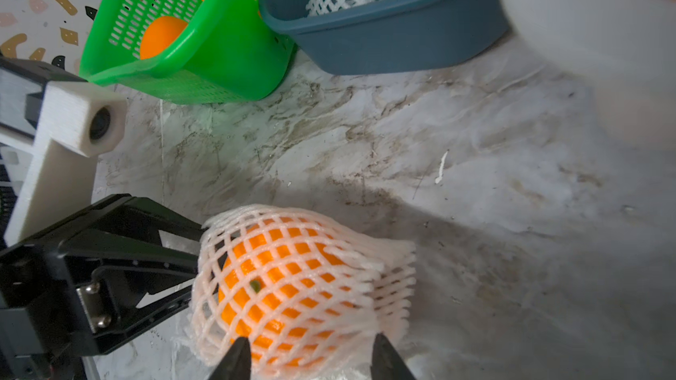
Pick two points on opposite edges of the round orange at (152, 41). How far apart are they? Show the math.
Real size ≈ 5.6 cm
Opposite edges: (139, 55), (177, 18)
Size in pixels = √((177 - 139)² + (55 - 18)²) = 53 px
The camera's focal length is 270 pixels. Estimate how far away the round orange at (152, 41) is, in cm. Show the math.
Distance = focal length × real size / size in pixels = 270 × 5.6 / 53 = 28.5 cm
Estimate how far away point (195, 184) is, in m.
0.29
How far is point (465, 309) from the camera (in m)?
0.13
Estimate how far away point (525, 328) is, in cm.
11.9
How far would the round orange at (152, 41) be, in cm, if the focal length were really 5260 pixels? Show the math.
Distance = focal length × real size / size in pixels = 5260 × 5.6 / 53 = 555.8 cm
